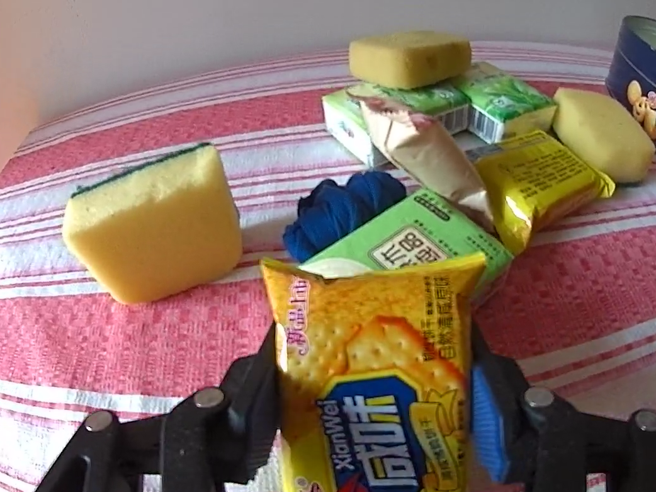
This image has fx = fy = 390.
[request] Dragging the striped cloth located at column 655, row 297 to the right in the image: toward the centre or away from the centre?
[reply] Away from the centre
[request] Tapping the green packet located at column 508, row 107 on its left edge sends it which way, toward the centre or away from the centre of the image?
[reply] Away from the centre
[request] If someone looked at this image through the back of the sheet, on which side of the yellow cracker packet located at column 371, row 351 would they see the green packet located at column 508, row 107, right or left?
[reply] Left
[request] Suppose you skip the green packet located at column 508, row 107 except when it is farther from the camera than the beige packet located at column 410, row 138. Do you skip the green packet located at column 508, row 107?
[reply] No
